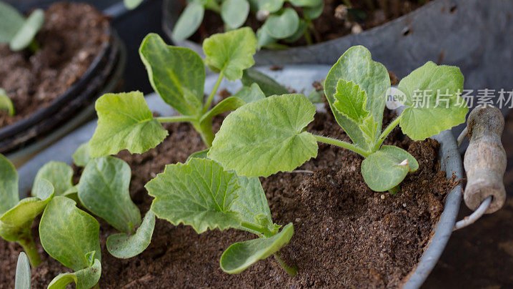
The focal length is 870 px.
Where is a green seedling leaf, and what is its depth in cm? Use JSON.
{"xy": [266, 138], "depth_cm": 54.2}
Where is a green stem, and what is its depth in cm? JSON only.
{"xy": [341, 144], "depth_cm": 56.0}
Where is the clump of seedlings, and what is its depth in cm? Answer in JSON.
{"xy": [354, 110], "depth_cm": 56.0}
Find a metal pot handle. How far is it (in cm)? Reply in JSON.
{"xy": [483, 162], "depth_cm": 51.9}
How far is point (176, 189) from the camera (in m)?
0.548
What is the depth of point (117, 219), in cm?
62.5
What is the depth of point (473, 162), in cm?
52.5
